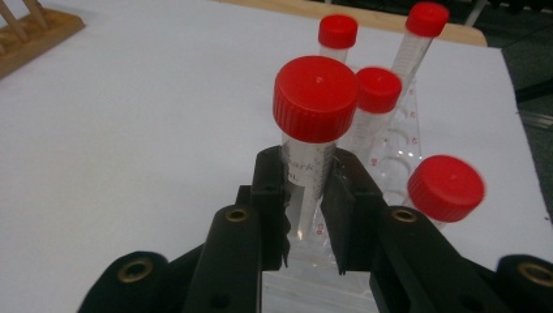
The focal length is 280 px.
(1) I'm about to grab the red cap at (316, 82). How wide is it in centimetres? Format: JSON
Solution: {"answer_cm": 1.9}
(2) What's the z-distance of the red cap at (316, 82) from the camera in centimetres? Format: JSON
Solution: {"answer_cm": 6.6}
